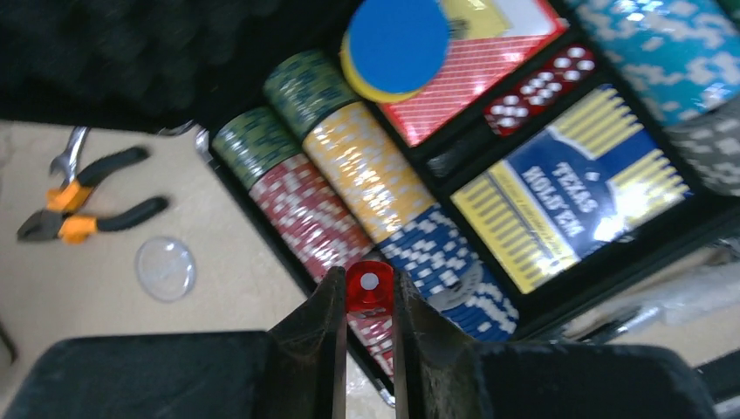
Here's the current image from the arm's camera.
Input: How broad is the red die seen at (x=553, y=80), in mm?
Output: 18
